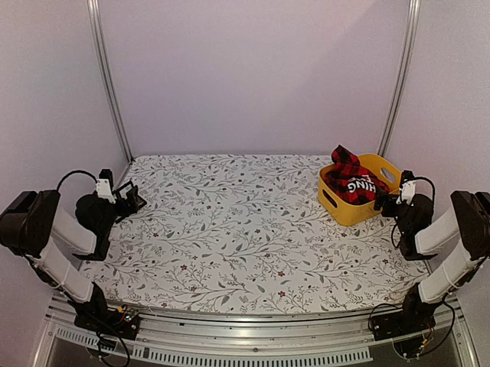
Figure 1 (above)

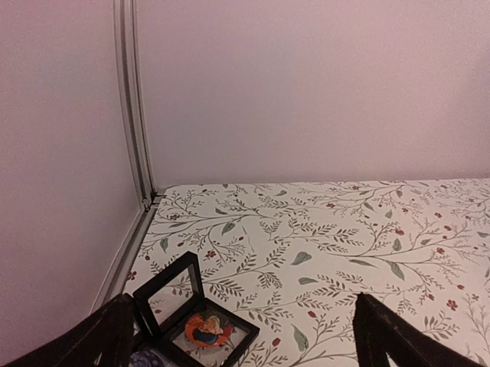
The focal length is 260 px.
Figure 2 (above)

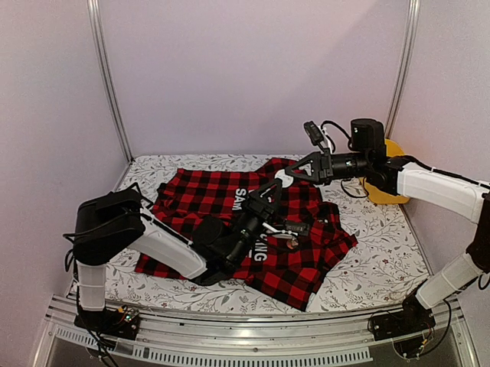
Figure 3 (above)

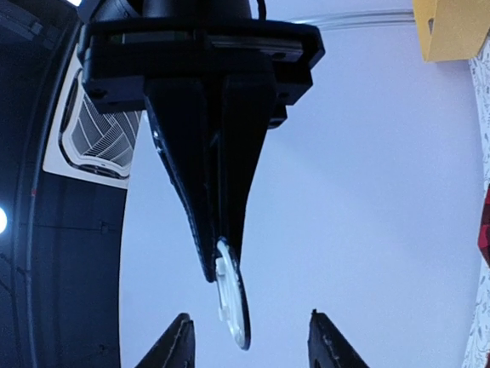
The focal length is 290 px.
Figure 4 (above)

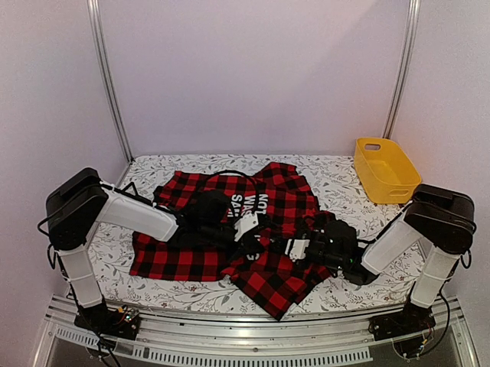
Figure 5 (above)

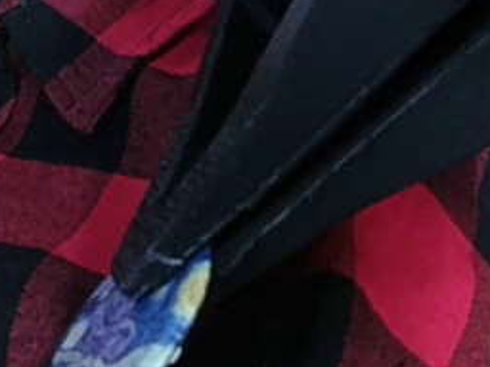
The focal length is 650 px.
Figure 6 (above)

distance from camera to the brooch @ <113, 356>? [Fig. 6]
It's roughly 0.095 m from the lens.

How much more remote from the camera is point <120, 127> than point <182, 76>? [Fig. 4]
About 1.899 m.

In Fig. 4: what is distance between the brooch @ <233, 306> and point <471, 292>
Around 0.590 m, point to point.

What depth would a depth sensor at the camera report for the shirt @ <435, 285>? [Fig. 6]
0.142 m from the camera.

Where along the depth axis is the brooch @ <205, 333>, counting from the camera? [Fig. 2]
Estimated at 0.211 m.

